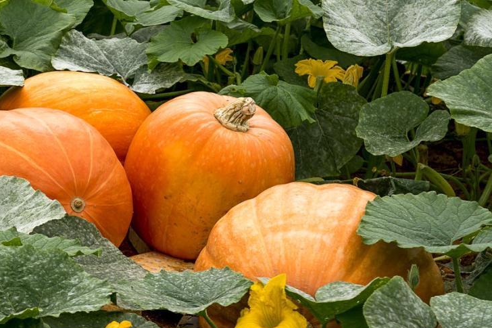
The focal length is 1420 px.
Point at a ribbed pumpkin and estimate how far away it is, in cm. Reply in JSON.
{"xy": [305, 244], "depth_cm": 198.2}
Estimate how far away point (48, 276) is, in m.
1.714
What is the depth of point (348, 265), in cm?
195.2
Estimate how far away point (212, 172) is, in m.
2.223
